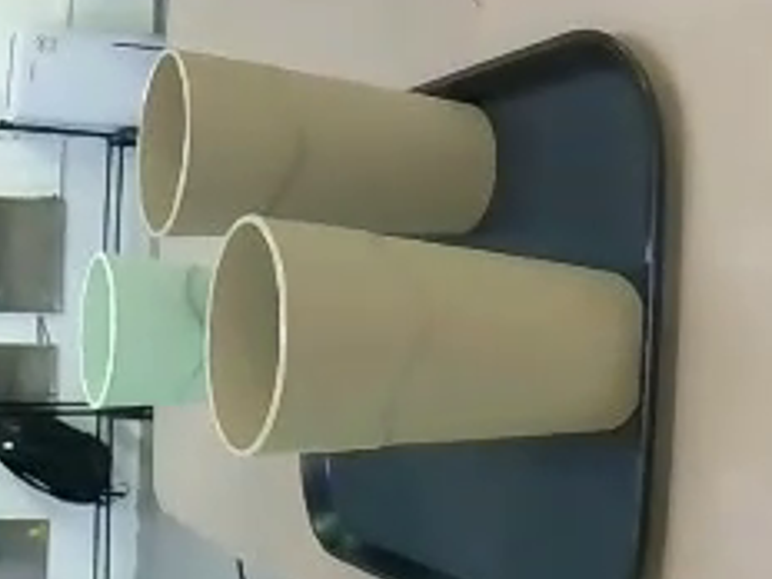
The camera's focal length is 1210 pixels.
### what is distance of the tray at pixel x=517, y=534 to the camera
A. 98 cm B. 55 cm
B. 55 cm

### Please, the length of the tan cup at pixel x=347, y=341?
A. 8 cm B. 4 cm C. 34 cm D. 17 cm
D. 17 cm

### I'm wondering whether the tan cup at pixel x=347, y=341 is less wide than 10 cm.
A. Yes B. No
A. Yes

### What's the range from the camera to the tan cup at pixel x=347, y=341?
A. 20 cm B. 10 cm C. 79 cm D. 40 cm
D. 40 cm

